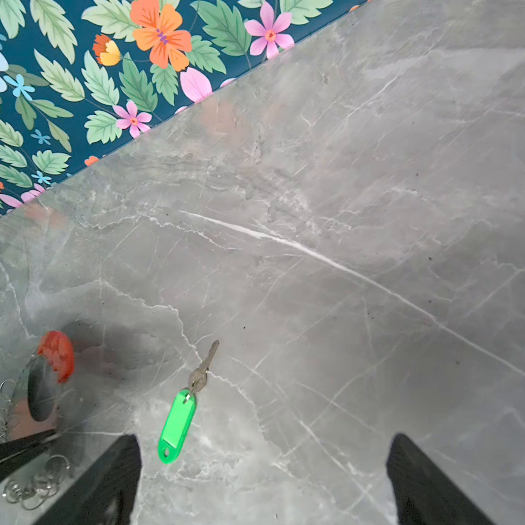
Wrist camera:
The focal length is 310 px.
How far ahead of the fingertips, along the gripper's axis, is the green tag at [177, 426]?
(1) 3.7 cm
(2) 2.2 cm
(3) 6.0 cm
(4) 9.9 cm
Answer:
(4)
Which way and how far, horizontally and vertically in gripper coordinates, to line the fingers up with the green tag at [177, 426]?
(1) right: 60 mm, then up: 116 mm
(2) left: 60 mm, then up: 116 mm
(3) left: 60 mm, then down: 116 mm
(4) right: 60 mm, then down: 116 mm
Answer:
(3)
